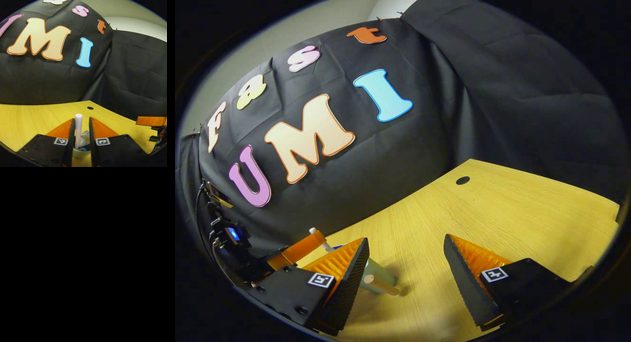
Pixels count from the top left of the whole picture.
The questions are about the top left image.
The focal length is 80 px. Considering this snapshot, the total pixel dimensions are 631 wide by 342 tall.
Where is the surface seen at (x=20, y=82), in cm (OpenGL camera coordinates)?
(-34.2, 1.2, -31.7)

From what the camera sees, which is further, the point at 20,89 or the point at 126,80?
the point at 126,80

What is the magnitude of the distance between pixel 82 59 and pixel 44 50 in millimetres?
307

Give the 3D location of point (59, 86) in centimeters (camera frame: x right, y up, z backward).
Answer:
(-16.3, -1.9, -51.3)

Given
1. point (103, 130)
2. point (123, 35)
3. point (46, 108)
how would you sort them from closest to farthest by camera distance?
point (103, 130) < point (46, 108) < point (123, 35)

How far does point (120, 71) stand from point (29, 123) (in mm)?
903

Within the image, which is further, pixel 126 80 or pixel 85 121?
pixel 126 80

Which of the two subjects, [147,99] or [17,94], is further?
[147,99]

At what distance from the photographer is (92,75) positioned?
0.728m

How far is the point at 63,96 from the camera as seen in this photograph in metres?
0.561

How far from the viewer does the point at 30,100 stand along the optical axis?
1.260 ft

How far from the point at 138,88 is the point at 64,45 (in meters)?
0.781

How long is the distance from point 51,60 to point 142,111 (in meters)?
0.944

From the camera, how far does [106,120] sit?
0.428 metres

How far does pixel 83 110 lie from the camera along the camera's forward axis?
539 millimetres

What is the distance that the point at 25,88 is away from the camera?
1.136 ft

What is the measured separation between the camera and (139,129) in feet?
1.008

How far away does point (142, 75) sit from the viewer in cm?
61.4

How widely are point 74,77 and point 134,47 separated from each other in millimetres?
783

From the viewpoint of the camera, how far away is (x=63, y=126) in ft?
0.330

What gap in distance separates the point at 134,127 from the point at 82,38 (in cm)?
82.3

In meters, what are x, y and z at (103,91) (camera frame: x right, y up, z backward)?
(0.237, -0.105, -0.870)

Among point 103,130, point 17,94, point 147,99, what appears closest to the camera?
point 103,130
